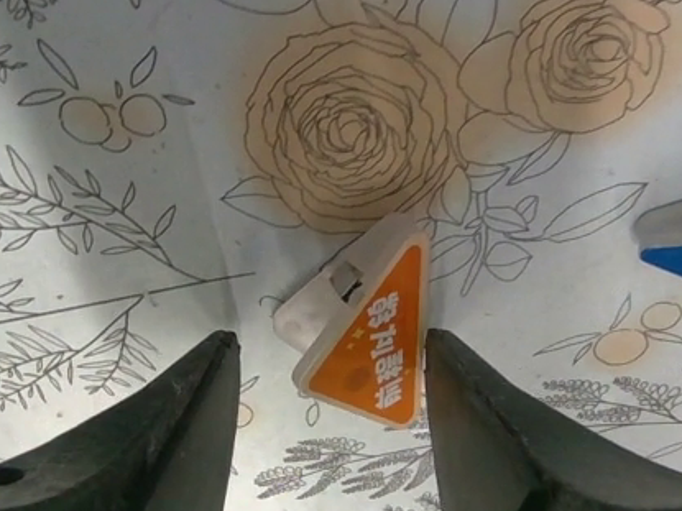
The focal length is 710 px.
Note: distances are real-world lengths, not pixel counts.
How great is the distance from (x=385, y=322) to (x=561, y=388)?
5.0cm

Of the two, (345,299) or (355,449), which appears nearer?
(345,299)

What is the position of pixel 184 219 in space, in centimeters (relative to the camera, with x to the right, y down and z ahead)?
(-3.0, -0.7, 13.9)

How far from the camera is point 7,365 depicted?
16.0 centimetres

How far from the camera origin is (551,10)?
0.382ft

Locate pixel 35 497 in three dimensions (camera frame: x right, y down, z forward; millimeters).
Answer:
(-27, 22, 63)

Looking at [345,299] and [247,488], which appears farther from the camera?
[247,488]

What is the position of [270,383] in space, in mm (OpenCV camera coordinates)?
(-16, 29, 163)

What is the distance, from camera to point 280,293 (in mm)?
148

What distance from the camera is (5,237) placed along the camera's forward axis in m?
0.141

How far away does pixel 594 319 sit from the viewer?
152mm

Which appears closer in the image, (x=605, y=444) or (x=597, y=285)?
(x=605, y=444)

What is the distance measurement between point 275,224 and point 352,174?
18mm

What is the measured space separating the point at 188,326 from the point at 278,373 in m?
0.023

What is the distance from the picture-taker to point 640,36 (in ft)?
0.389

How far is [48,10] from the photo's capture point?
11.6cm

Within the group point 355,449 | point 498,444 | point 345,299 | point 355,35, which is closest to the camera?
point 498,444

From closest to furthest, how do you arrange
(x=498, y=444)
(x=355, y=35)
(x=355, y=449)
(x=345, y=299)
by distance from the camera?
(x=498, y=444) → (x=355, y=35) → (x=345, y=299) → (x=355, y=449)

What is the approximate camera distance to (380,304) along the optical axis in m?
0.139

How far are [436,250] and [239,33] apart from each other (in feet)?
0.185

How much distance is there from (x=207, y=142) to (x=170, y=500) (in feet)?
0.219

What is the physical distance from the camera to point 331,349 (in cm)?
14.0
